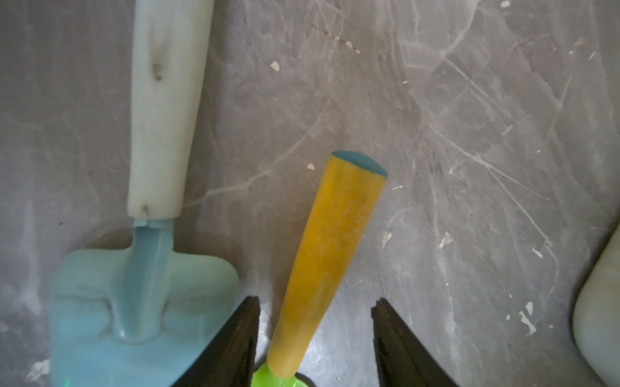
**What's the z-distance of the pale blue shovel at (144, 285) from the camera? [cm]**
I'd say 8.5 cm.

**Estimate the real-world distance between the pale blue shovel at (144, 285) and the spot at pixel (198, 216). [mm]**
Roughly 32 mm in a straight line.

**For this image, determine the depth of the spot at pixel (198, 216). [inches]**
Somewhere near 4.1 in.

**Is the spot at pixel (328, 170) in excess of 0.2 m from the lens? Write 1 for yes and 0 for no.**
0

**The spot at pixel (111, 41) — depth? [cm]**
It's roughly 9.1 cm from the lens.

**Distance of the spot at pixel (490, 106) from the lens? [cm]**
14.2 cm or so.

